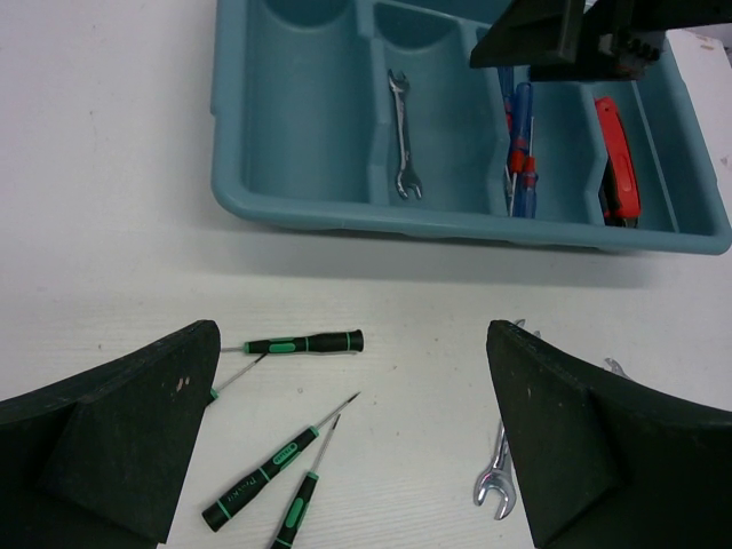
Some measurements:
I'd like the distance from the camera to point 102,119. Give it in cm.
38.2 cm
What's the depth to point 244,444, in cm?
34.1 cm
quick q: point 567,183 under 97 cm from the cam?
yes
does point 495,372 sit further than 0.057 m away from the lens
yes
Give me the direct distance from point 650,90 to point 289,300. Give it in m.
0.502 m
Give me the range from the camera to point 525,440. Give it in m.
0.115 m
